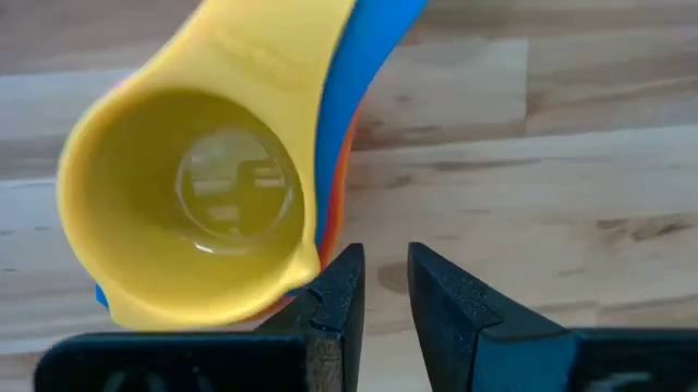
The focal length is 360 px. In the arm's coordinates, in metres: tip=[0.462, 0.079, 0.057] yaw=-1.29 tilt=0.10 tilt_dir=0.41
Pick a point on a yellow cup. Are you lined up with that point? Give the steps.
Yellow cup: pixel (197, 207)
Going straight down, the gripper lands at: (380, 202)
Offset right in the image ≈ -0.078 m
Offset up in the image ≈ 0.004 m
Image right, in the arm's axes = (cos(yaw), sin(yaw)) = (cos(-1.29), sin(-1.29)) = (0.277, -0.961)
Image up, in the arm's axes = (-sin(yaw), cos(yaw)) = (0.961, 0.277)
Move = offset right * image right + offset up * image up = -0.078 * (0.277, -0.961) + 0.004 * (0.961, 0.277) = (-0.018, 0.076) m
New position = tip + move = (0.462, 0.079) + (-0.018, 0.076) = (0.444, 0.155) m
Distance to move = sqrt((-0.018)^2 + 0.076^2) = 0.078 m
Lined up (within 0.02 m)? 0.078 >= 0.02, so no
